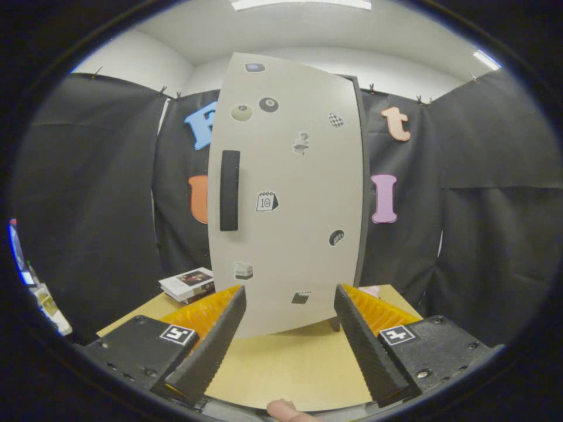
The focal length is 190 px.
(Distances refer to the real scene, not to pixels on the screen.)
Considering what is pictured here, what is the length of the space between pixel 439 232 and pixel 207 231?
130.6 cm

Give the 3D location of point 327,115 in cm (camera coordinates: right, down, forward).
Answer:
(9.7, -23.8, 35.8)

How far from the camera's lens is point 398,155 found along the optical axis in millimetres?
864

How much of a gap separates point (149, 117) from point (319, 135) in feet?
3.975

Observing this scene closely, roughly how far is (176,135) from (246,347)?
1.307 meters

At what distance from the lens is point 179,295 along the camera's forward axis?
576 mm

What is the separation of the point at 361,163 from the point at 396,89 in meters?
1.101

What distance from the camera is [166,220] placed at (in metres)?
0.984

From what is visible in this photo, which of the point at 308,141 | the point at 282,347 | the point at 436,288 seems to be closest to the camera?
the point at 308,141

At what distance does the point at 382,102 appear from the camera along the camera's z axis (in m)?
0.857

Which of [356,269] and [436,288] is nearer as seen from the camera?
[356,269]

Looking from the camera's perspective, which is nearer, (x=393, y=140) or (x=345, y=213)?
(x=345, y=213)

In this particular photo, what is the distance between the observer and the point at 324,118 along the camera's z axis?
0.355m

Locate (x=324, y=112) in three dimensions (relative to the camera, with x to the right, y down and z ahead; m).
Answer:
(0.090, -0.244, 0.355)

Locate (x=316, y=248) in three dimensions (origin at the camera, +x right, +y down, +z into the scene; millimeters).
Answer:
(70, 84, 369)

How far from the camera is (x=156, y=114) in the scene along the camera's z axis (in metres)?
0.940

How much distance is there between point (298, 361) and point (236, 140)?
24.90 inches

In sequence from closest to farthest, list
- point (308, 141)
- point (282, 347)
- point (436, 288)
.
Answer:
point (308, 141) → point (282, 347) → point (436, 288)

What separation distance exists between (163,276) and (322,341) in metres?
1.051

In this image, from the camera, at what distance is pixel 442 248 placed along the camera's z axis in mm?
792

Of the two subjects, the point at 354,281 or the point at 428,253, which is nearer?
the point at 354,281

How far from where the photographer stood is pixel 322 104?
0.351m

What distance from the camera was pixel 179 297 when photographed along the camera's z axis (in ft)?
1.892
